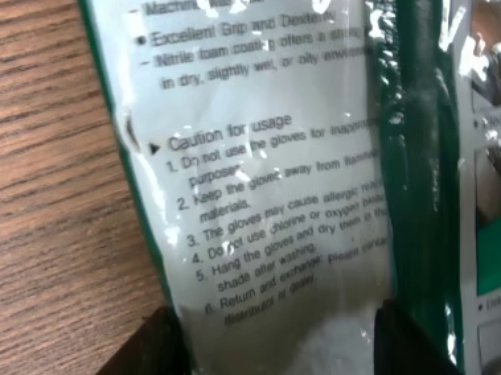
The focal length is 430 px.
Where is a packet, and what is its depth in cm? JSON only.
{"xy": [225, 15], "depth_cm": 7.8}
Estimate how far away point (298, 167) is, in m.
0.09
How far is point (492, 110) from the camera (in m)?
0.10
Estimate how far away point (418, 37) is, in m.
0.09
